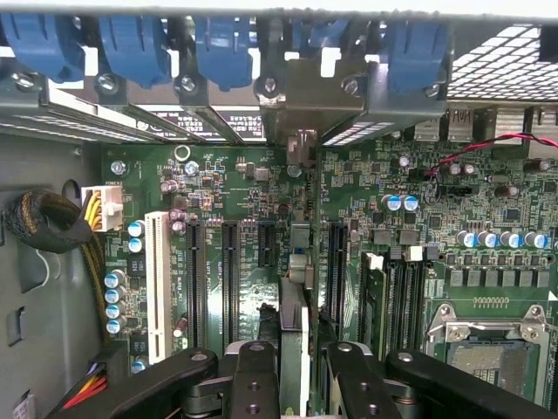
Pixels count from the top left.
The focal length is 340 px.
The memory module at 372,301 sits 18.8 centimeters from the camera.
Looking through the camera, the white connector strip at 157,288 is about 19.4 centimeters away.
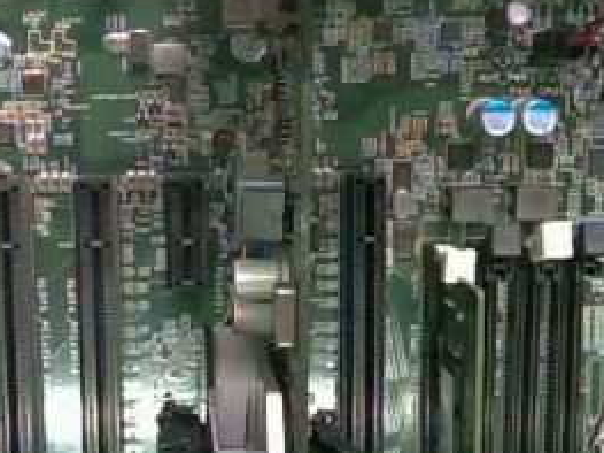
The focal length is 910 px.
The motherboard at 143,97 sits 20.6 centimeters from the camera.
Looking through the camera, the point at 228,60 is about 20.7 centimeters away.
